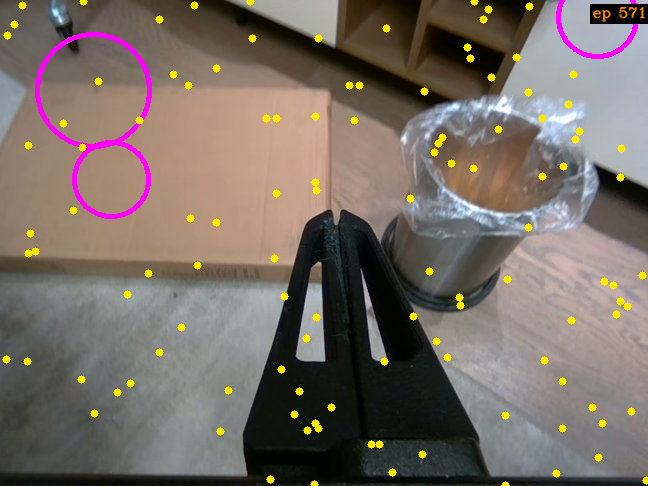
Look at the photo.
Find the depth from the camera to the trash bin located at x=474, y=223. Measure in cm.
56.8
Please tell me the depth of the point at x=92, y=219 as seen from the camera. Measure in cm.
81.3
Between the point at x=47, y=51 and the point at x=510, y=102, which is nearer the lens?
point at x=510, y=102
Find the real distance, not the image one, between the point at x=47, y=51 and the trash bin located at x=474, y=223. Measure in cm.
128.5
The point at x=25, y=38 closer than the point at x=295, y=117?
nope
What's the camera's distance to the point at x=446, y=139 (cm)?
65.6
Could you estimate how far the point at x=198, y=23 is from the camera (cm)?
129.5
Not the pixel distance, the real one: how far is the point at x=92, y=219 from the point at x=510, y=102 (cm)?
74.7
